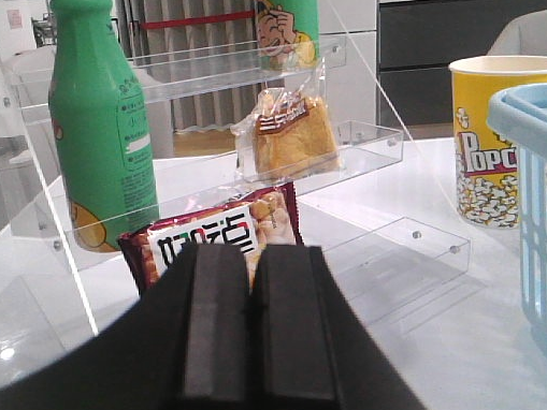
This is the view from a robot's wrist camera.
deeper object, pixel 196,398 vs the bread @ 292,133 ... The bread @ 292,133
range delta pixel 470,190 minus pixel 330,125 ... 5 inches
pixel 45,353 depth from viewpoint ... 18 inches
